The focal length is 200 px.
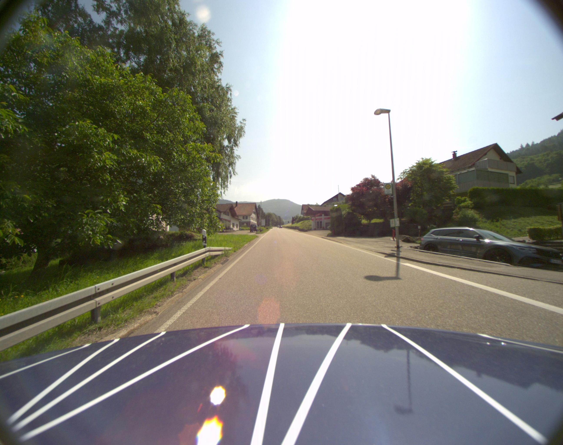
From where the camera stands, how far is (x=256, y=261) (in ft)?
29.0

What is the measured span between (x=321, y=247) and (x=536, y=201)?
29.7 m

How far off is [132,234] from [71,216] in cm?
129

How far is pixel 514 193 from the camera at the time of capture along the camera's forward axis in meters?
23.1

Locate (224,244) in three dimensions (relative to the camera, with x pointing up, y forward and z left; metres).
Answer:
(-1.30, 12.76, 3.73)

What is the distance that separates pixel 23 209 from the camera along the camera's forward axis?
370 centimetres

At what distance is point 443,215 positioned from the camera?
74.3ft

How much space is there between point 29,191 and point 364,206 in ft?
86.5

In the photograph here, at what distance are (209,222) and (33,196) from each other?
22.5ft

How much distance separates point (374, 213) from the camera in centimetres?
2476

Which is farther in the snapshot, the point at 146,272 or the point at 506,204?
the point at 506,204

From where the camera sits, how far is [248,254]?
10.9m

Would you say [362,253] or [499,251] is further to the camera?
[362,253]

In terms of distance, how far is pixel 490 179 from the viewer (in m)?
26.9

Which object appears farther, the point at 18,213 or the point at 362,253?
the point at 362,253

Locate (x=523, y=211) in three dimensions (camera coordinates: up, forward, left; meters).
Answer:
(1.46, 21.70, -26.44)

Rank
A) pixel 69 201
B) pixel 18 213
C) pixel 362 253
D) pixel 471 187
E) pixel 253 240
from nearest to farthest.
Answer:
pixel 18 213, pixel 69 201, pixel 362 253, pixel 253 240, pixel 471 187

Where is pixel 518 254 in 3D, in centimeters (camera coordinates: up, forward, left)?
(-102, 673, -801)

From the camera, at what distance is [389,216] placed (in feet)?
82.6

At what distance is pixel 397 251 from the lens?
10586 mm

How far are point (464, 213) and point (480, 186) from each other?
12.7 metres

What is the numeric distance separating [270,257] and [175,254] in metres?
4.52

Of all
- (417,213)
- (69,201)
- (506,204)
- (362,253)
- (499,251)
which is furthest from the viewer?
(506,204)
